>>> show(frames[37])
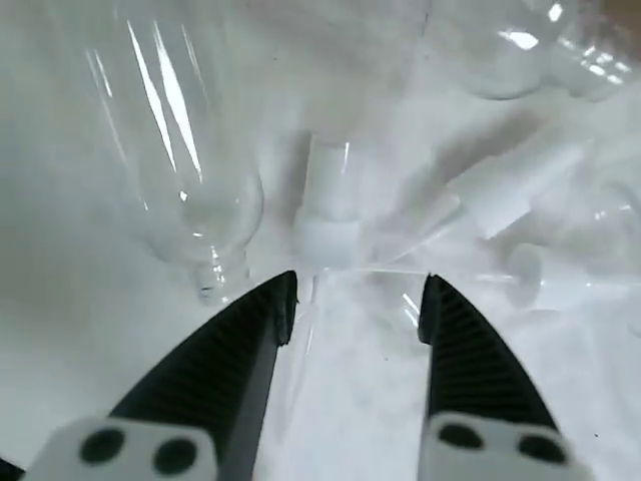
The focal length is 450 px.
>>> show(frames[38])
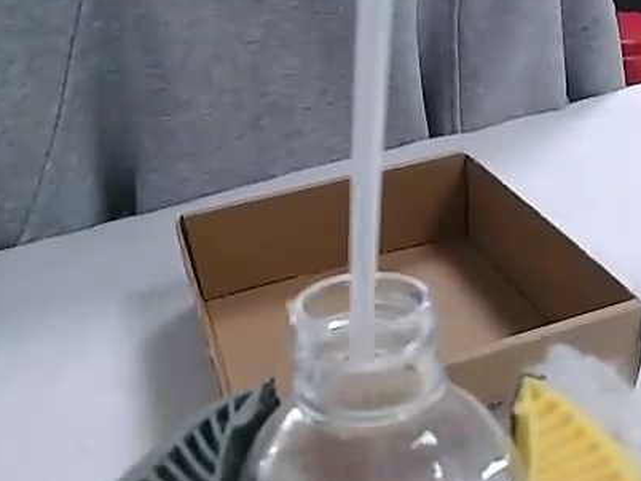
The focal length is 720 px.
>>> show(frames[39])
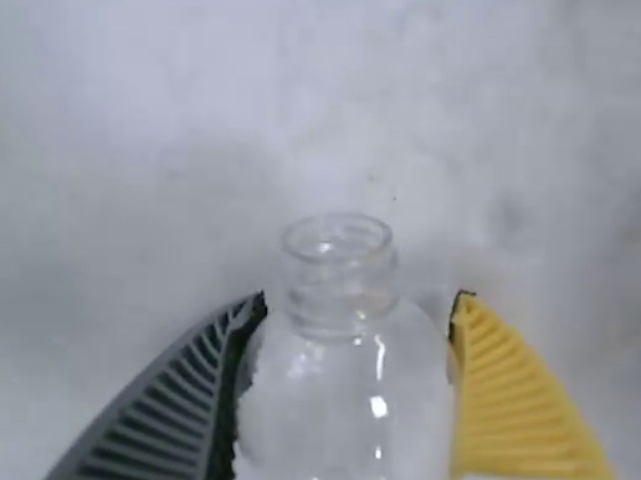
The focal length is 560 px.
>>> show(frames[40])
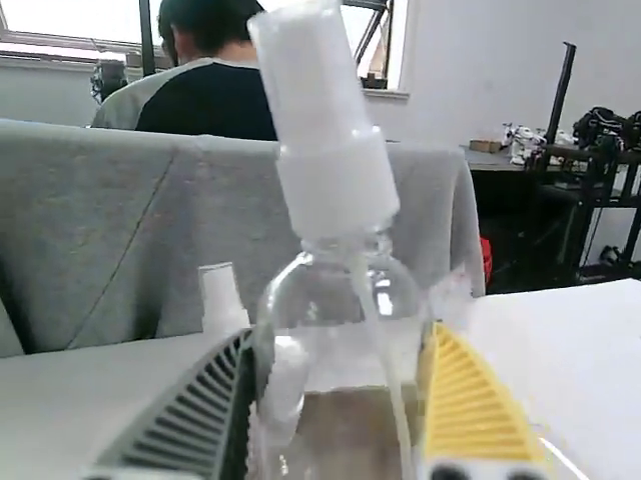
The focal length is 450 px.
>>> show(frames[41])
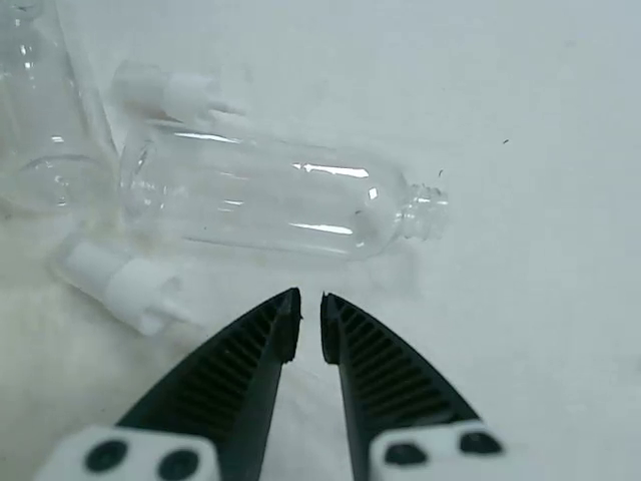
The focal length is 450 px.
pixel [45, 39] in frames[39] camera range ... 12.7 centimeters.
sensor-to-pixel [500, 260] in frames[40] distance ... 210.0 centimeters.
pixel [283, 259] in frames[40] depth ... 44.6 centimeters.
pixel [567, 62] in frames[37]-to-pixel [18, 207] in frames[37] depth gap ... 2.4 centimeters.
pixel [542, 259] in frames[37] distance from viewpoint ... 16.9 centimeters.
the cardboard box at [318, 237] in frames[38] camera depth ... 39.6 centimeters.
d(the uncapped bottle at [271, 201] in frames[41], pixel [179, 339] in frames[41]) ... 6.9 centimeters.
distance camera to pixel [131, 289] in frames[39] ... 14.5 centimeters.
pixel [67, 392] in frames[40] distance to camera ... 37.2 centimeters.
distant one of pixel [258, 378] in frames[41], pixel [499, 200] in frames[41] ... Pixel [499, 200] in frames[41].
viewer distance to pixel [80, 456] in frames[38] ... 31.1 centimeters.
